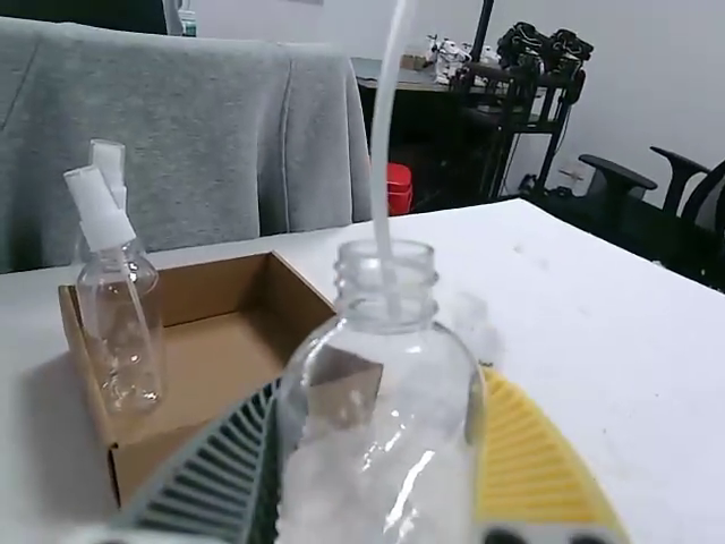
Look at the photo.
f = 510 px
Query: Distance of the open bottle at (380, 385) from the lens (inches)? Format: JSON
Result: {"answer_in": 4.1}
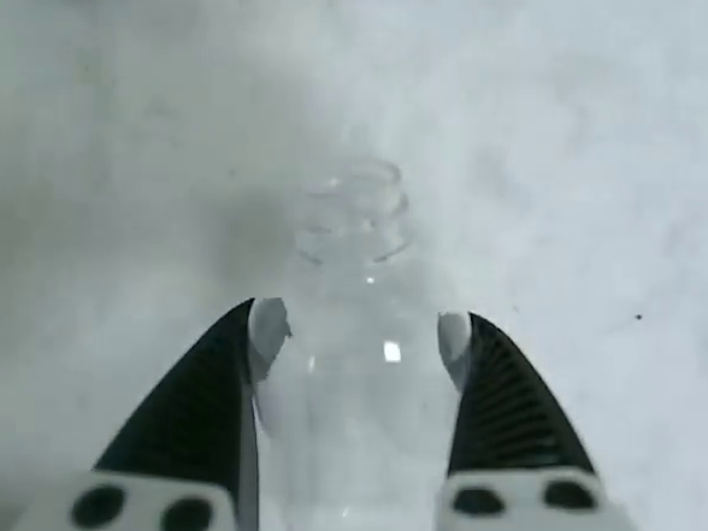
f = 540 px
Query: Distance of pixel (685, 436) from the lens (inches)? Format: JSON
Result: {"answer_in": 6.0}
